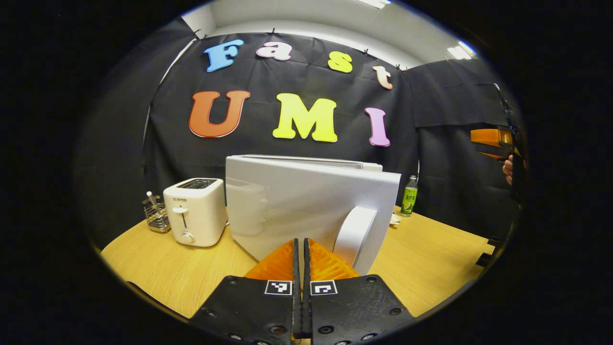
Need to know the nearer one: the curved handle at (354, 232) or the white toaster at (194, 211).
A. the curved handle B. the white toaster
-> A
Tell me how far into the scene the surface at (362, 166) sits, measured from the camera.
A. 36.5 centimeters B. 21.2 centimeters C. 62.9 centimeters D. 12.3 centimeters
-> A
Which object lies further away from the lens, the surface at (217, 277) or the surface at (382, 75)?
A. the surface at (382, 75) B. the surface at (217, 277)
-> A
The surface at (353, 184) is how far from the camera?
A. 13.7 centimeters B. 9.0 centimeters
-> A
Estimate the true distance between the white toaster at (194, 211) and the surface at (353, 184).
A. 18.8 centimeters B. 11.5 centimeters C. 30.5 centimeters D. 49.7 centimeters
-> C
Tell me the distance from the camera to the surface at (396, 254).
A. 13.5 centimeters B. 28.6 centimeters
-> B
What is the Euclidean distance between the surface at (382, 75) and the surface at (362, 166)?
A. 170.8 centimeters B. 109.6 centimeters C. 266.1 centimeters D. 414.6 centimeters
-> B
Depth estimate for the surface at (326, 194), please.
A. 53.2 centimeters B. 15.1 centimeters C. 8.1 centimeters D. 28.3 centimeters
-> B
